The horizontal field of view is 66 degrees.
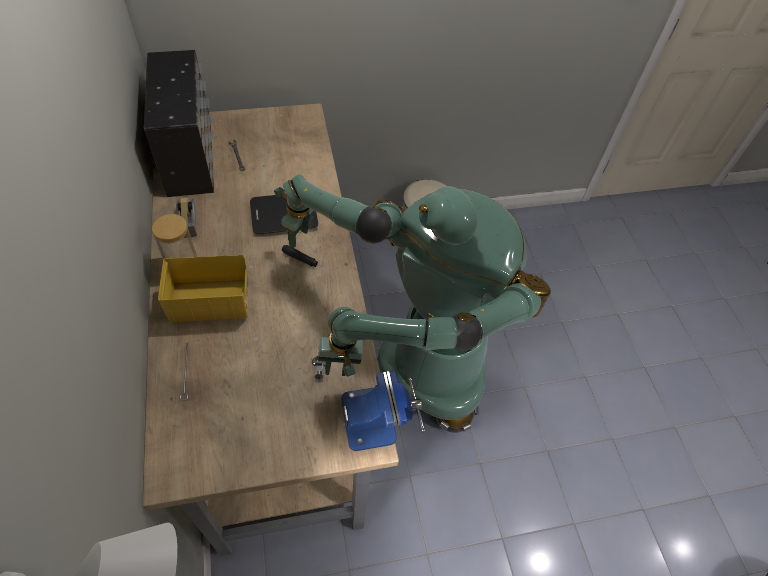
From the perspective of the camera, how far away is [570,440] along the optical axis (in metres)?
2.55

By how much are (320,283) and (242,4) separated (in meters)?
1.07

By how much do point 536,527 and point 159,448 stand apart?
5.001 feet

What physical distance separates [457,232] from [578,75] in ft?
5.22

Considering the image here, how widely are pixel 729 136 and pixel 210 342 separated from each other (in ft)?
9.82

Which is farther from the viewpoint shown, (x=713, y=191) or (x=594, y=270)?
(x=713, y=191)

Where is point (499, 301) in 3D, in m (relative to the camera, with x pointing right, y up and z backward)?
(0.302, -0.035, -1.536)

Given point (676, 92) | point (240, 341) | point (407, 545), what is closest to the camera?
point (240, 341)

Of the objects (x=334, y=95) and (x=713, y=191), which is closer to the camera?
(x=334, y=95)

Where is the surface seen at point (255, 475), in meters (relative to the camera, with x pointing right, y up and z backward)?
(-0.329, -0.480, -1.506)

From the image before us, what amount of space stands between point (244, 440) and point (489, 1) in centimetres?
185.2

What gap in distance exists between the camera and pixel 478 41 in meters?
2.42

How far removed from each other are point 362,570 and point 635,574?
3.425ft

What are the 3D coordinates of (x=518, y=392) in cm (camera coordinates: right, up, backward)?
(60.9, -47.3, -266.3)

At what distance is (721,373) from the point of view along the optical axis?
2786 mm

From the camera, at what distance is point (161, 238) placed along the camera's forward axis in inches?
67.19

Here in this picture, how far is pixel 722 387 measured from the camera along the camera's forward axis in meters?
2.74

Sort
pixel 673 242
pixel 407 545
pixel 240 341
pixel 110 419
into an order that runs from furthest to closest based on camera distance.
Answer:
pixel 673 242
pixel 407 545
pixel 240 341
pixel 110 419

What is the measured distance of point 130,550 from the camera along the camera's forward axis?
77.9cm

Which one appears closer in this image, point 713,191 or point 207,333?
point 207,333

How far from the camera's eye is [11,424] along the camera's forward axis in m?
0.86

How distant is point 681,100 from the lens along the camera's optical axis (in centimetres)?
292.8

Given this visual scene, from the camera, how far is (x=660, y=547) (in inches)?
90.98
